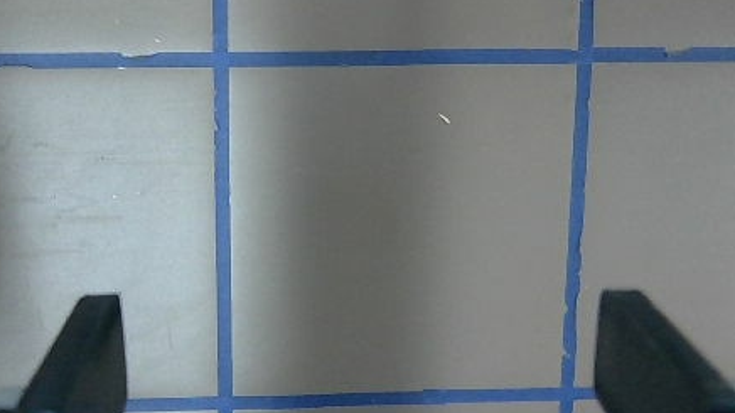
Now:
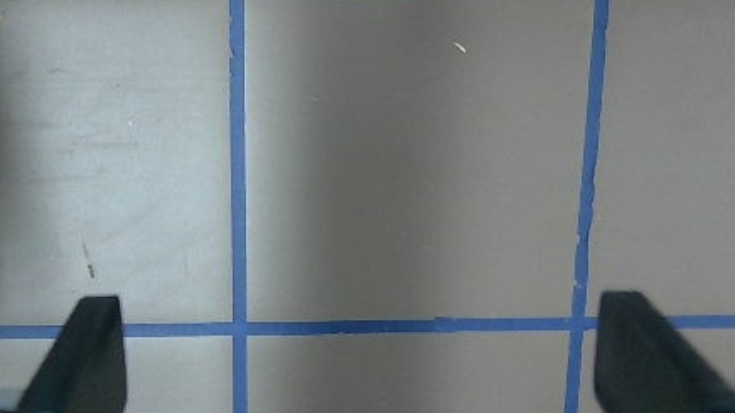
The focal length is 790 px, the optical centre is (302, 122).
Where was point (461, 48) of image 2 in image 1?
[445, 118]
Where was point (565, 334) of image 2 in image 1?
[555, 405]
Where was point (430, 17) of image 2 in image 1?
[414, 89]
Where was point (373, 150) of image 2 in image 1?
[359, 222]
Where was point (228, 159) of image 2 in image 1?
[213, 231]
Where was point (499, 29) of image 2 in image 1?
[483, 100]
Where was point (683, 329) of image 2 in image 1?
hidden
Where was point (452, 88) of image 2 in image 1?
[437, 159]
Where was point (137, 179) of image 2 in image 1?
[121, 253]
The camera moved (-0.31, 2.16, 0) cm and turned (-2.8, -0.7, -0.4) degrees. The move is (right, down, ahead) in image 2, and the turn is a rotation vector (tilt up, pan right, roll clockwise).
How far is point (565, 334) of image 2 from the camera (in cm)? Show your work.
In image 1: (555, 405)
Lens distortion: small
Without the rotation = (555, 405) rotated by (2.8, 0.7, 0.4) degrees = (560, 365)
Disparity in y = 365 - 334 = 31 px
Pixels from centre = 365 - 122 = 243 px
Depth = (focal length * move down - pixels from centre * move ahead) / disparity = (790 * 2.16 - 243 * 0) / 31 = (1706.4 - 0) / 31 = 1706.4 / 31 = 55.0 cm
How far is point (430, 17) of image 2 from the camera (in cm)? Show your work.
In image 1: (414, 89)
Lens distortion: small
Without the rotation = (414, 89) rotated by (2.8, 0.7, 0.4) degrees = (425, 51)
Disparity in y = 51 - 17 = 34 px
Pixels from centre = 51 - 122 = -71 px
Depth = (focal length * move down - pixels from centre * move ahead) / disparity = (790 * 2.16 - (-71) * 0) / 34 = (1706.4 - 0) / 34 = 1706.4 / 34 = 50.2 cm
